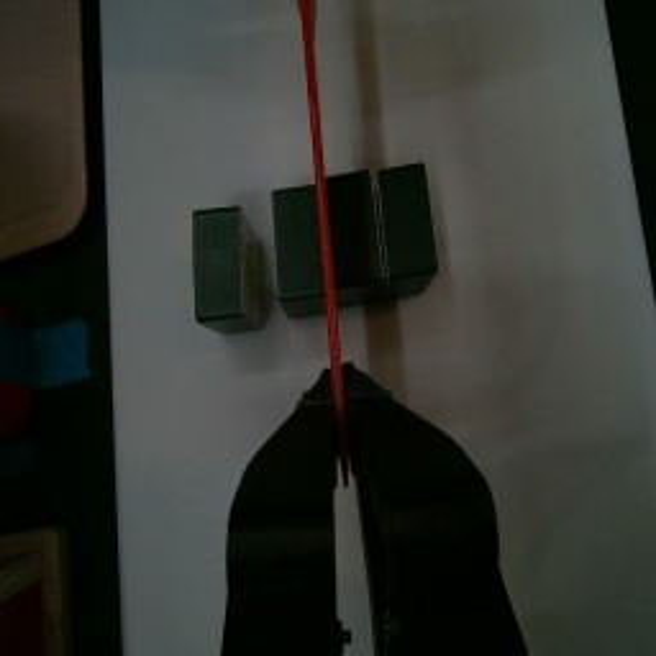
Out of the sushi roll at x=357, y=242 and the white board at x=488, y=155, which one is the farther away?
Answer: the white board
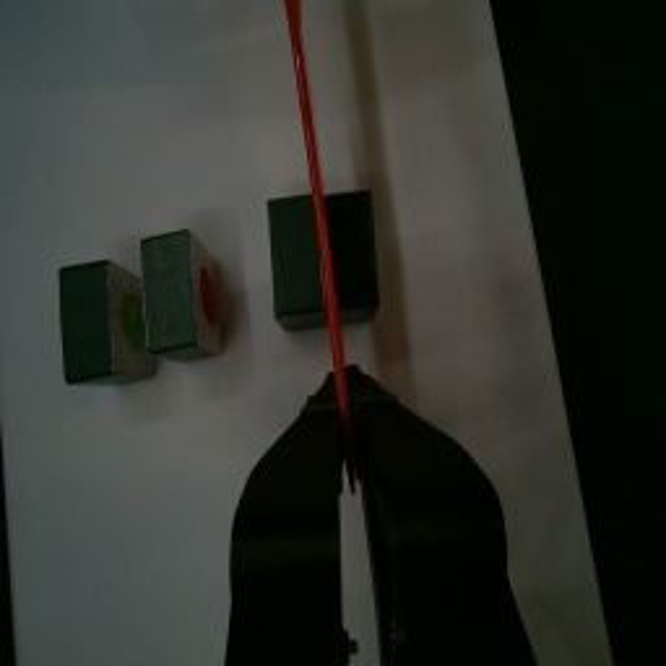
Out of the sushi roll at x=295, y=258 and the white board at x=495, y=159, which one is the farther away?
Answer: the white board
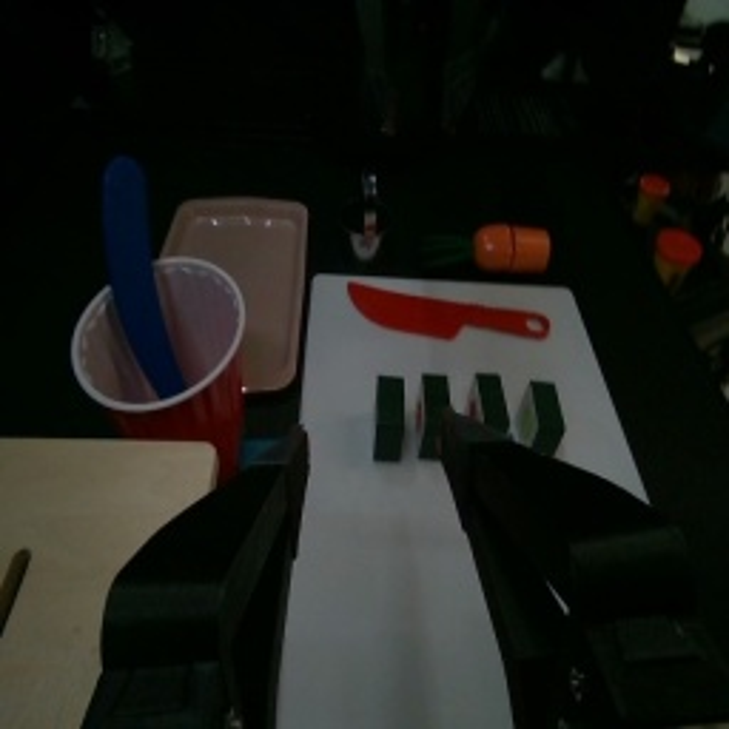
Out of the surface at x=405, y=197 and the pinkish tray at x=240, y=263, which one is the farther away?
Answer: the surface at x=405, y=197
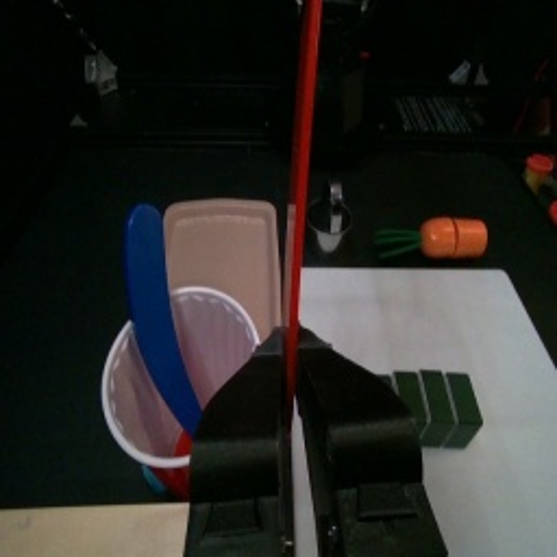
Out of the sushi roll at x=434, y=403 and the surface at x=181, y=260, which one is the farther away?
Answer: the surface at x=181, y=260
